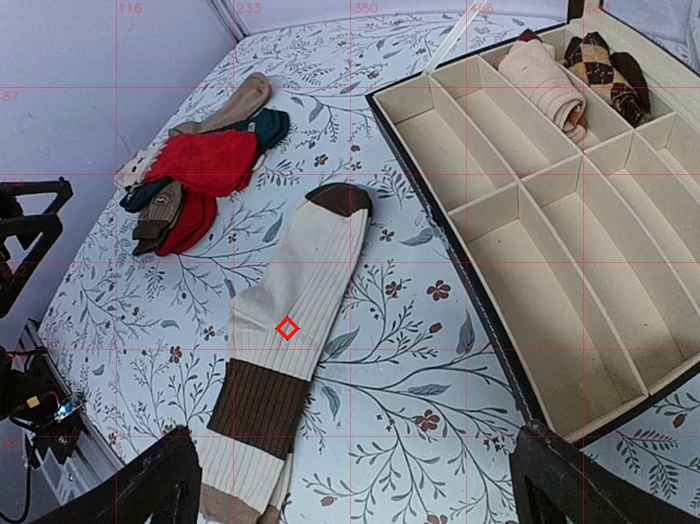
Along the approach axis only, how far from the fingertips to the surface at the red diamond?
Still 0.176 meters.
